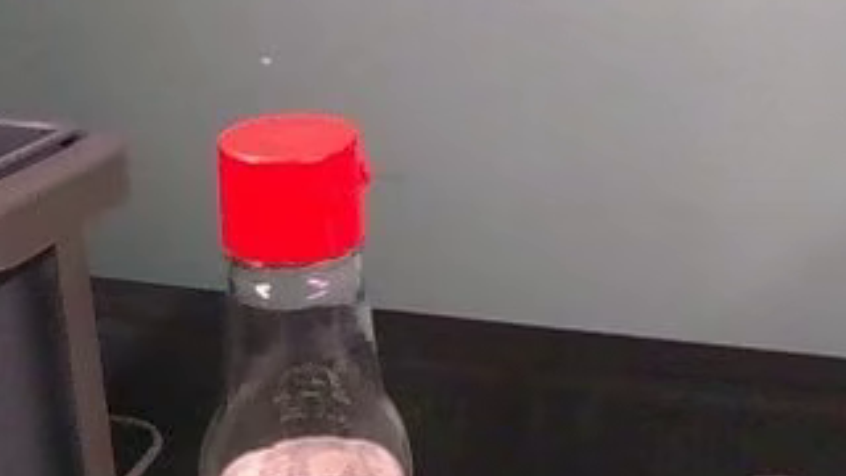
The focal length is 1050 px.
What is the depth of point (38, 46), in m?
0.848
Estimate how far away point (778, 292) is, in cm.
78.8
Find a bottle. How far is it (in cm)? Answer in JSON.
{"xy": [307, 419], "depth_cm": 21.7}
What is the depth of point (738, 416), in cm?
42.7
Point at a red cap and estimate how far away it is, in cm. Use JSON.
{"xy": [292, 167], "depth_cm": 19.6}
